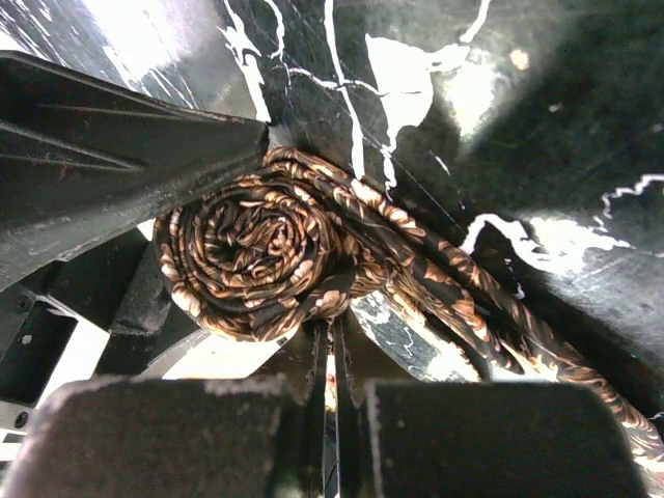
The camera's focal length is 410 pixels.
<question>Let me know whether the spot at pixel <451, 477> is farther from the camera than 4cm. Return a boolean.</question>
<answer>False</answer>
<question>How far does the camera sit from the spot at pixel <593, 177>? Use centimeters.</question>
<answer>6.0cm</answer>
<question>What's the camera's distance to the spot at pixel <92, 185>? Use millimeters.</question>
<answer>98mm</answer>
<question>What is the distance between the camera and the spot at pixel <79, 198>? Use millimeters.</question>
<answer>97mm</answer>
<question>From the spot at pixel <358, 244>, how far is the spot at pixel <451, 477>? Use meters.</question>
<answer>0.091m</answer>
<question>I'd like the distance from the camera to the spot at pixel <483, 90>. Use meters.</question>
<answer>0.062m</answer>
